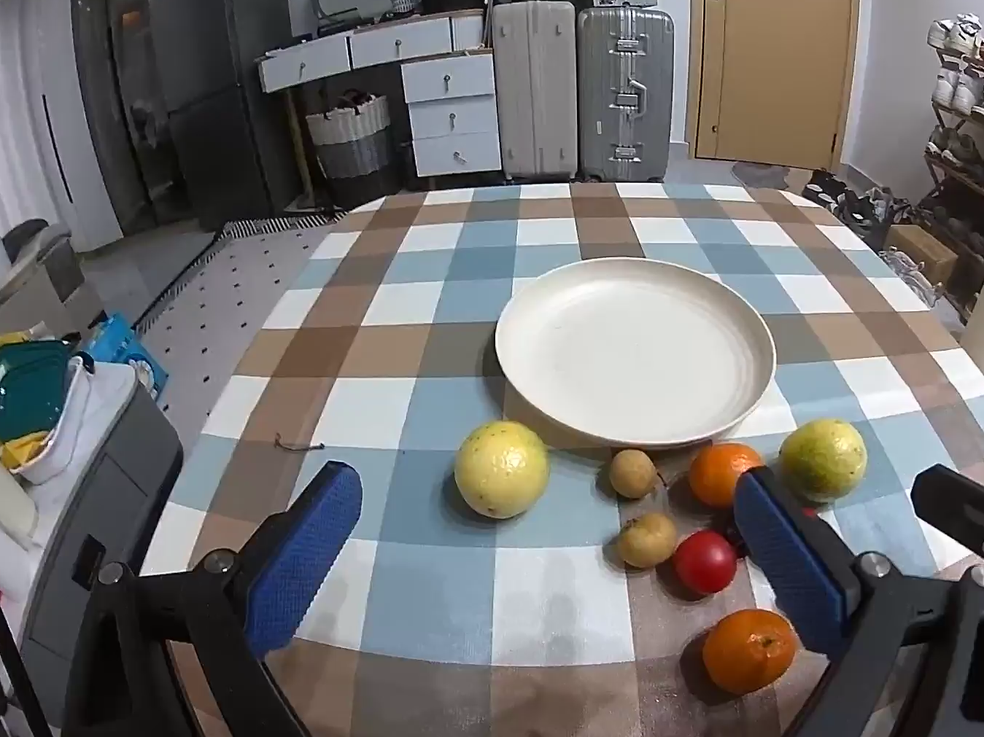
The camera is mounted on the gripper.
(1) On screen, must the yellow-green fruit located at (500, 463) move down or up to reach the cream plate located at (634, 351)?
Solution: Up.
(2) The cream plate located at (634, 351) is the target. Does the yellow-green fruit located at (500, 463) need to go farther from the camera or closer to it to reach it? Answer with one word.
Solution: Farther.
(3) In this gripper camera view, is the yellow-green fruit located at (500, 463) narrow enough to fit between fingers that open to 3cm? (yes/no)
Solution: No.
